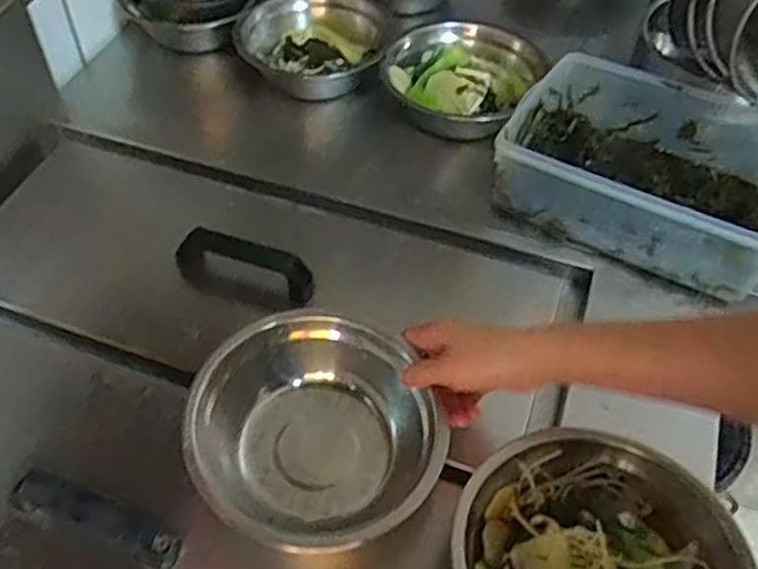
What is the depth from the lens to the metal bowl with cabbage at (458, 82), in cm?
82.3
